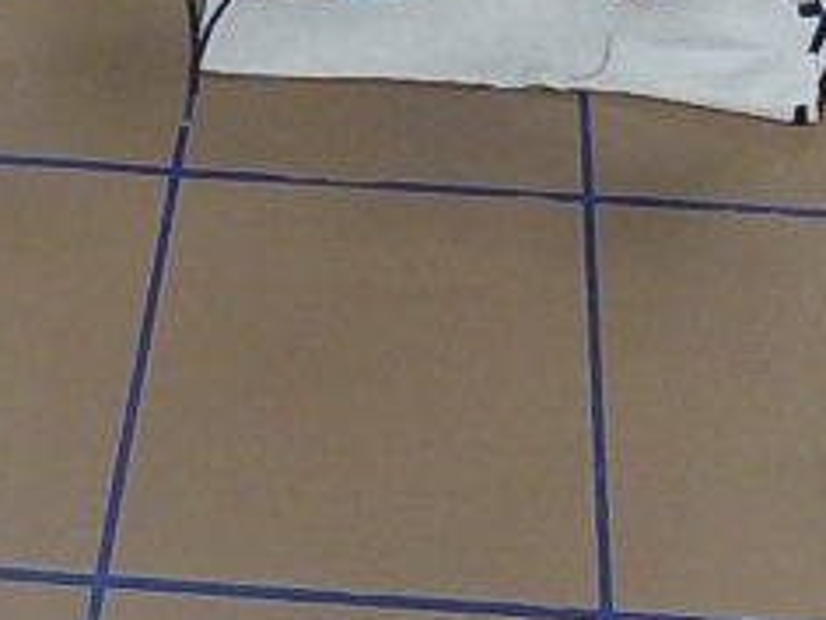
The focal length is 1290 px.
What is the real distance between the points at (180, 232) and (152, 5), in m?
0.299
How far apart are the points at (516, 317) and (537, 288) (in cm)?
3.9
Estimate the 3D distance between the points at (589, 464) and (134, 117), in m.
0.560
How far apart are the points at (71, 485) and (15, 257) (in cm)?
23.7
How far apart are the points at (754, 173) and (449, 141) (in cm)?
29.7
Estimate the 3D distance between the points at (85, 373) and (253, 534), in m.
0.212
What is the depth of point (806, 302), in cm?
117.6
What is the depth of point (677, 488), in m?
1.070
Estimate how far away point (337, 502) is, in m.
1.062
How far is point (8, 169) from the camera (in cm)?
125.8
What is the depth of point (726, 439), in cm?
109.3
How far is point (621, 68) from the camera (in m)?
1.310
